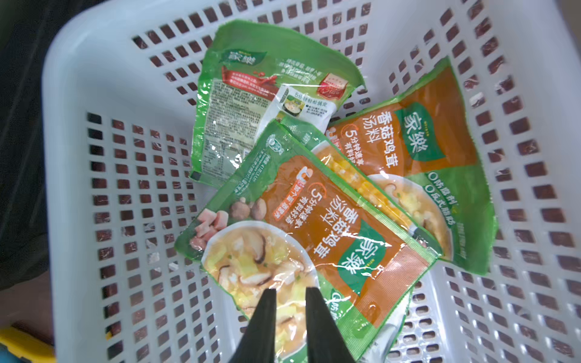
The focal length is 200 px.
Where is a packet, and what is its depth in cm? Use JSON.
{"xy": [287, 231], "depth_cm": 15.6}
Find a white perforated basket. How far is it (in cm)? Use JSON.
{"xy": [119, 77], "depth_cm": 14.6}
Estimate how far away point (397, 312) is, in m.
0.160
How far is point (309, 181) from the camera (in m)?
0.157
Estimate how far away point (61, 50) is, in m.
0.124
